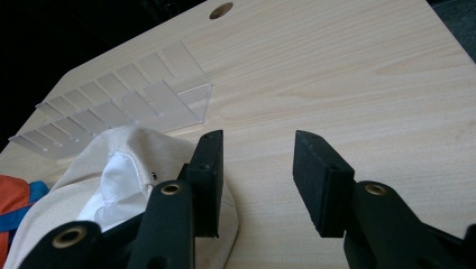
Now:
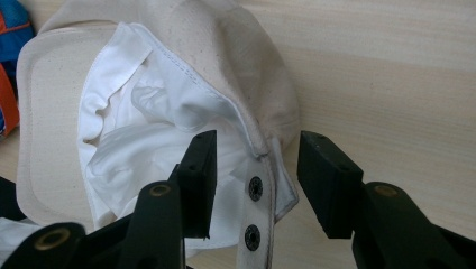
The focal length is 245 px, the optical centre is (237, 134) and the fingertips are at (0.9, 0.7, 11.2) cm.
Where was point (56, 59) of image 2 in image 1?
[52, 214]
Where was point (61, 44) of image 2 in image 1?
[60, 199]
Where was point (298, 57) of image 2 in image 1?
[235, 168]
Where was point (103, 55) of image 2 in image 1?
[90, 203]
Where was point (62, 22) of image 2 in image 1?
[65, 182]
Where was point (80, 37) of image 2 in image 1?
[75, 190]
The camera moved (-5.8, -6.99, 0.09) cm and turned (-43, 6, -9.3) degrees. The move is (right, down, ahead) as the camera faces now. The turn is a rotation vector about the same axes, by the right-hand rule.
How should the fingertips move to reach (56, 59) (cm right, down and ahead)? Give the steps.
Match in image 1: (52, 214)
Lens distortion: small
Corrected for the turn = (52, 214) rotated by (43, -6, 9.3) degrees = (-10, -23)
Parallax in y = -23 - 59 = -82 px
Pixels from centre = -23 - 134 = -157 px
Depth = (focal length * move down - pixels from centre * move ahead) / parallax = (245 * (-6.99) - (-157) * 0.09) / (-82) = (-1712.55 - (-14.13)) / (-82) = -1698.42 / (-82) = 20.7 cm
Right of the camera ≈ -15.5 cm
Down from the camera ≈ -6.4 cm
From the fingertips = (right, down, depth) - fingertips = (-15.5, -6.4, 20.7) - (0.9, 0.7, 11.2) = (-16.4, -7.1, 9.5) cm
Between the fingers? no
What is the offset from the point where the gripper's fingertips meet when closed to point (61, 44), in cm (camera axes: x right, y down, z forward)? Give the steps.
Match in image 1: (60, 199)
Lens distortion: small
Corrected for the turn = (60, 199) rotated by (43, -6, 9.3) degrees = (-8, -43)
Parallax in y = -43 - 44 = -87 px
Pixels from centre = -43 - 134 = -177 px
Depth = (focal length * move down - pixels from centre * move ahead) / parallax = (245 * (-6.99) - (-177) * 0.09) / (-87) = (-1712.55 - (-15.93)) / (-87) = -1696.62 / (-87) = 19.5 cm
Right of the camera ≈ -14.2 cm
Down from the camera ≈ -7.2 cm
From the fingertips = (right, down, depth) - fingertips = (-14.2, -7.2, 19.5) - (0.9, 0.7, 11.2) = (-15.1, -7.9, 8.3) cm
Between the fingers? no
